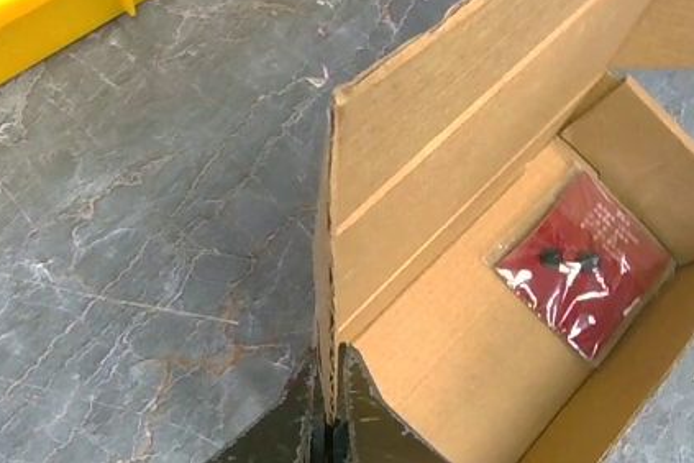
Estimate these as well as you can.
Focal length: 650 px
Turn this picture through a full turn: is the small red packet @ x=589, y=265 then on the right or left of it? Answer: right
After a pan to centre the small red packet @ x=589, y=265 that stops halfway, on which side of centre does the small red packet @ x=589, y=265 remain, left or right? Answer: right
